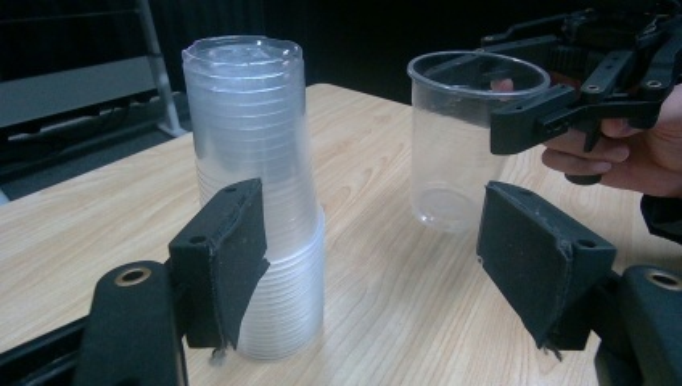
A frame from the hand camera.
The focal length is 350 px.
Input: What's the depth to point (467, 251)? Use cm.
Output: 31.5 centimetres.
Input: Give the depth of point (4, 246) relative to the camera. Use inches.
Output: 11.8 inches.
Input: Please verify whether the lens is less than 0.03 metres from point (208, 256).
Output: Nope.
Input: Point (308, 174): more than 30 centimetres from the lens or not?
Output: Nope.
